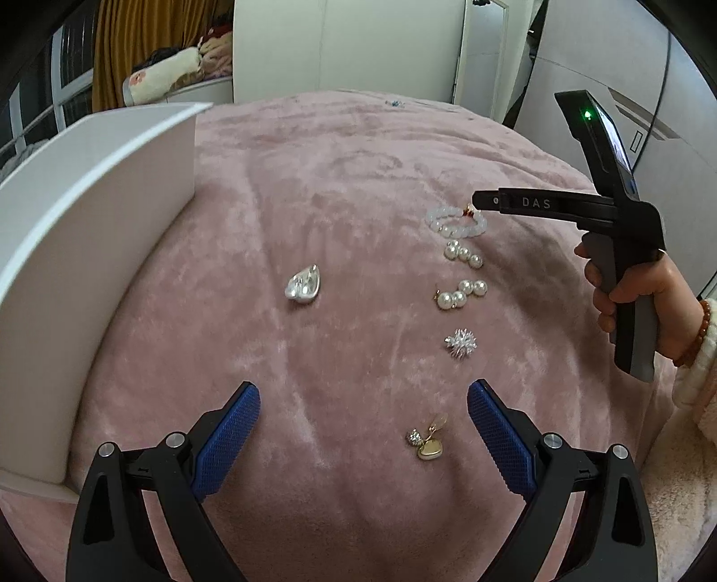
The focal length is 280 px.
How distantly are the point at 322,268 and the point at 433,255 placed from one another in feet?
0.297

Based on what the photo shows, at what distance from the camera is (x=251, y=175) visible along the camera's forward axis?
0.851 ft

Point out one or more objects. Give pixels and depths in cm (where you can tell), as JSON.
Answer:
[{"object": "gold heart earring", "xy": [428, 441], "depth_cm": 12.8}, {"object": "white box", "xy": [90, 233]}]

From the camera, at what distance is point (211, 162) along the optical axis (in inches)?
10.47

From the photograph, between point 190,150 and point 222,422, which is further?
point 190,150

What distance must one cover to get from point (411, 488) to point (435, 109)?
2.574ft

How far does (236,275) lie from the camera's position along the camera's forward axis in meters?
0.170

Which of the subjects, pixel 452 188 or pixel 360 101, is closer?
pixel 452 188

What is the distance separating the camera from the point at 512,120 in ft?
4.533

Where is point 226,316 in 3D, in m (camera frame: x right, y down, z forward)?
(-0.080, 0.004, 0.149)

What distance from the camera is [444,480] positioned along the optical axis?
0.117 m

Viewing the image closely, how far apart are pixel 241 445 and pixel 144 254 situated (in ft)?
0.546

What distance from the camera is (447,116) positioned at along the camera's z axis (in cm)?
52.4

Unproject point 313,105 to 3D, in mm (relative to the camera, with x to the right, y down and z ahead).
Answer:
(-101, -436, 464)

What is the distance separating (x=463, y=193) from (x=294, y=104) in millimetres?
455

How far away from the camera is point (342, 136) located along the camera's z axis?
0.363 metres

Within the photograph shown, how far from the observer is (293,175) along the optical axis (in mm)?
265

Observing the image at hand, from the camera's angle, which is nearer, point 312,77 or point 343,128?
point 343,128
